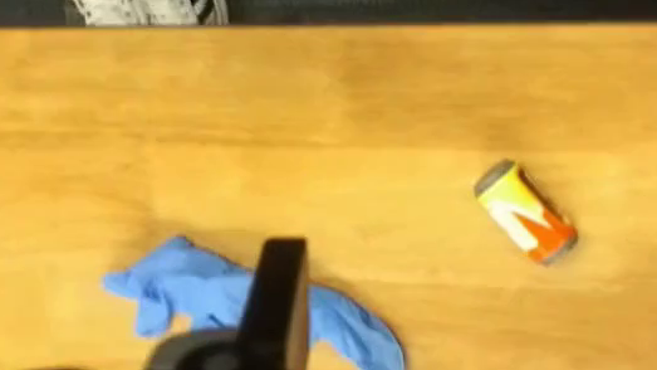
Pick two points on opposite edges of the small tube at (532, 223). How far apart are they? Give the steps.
True size: about 5.7 cm
Edges: (487, 170), (561, 256)
Apparent size = sqrt((561 - 487)^2 + (256 - 170)^2) = 113 px
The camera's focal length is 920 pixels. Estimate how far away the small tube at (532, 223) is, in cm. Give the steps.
Depth = focal length * true size / apparent size = 920 * 5.7 / 113 = 46.4 cm
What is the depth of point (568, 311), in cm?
50.2
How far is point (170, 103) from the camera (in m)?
0.52
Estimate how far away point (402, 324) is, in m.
0.52
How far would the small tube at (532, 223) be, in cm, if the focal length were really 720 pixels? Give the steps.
Depth = focal length * true size / apparent size = 720 * 5.7 / 113 = 36.3 cm
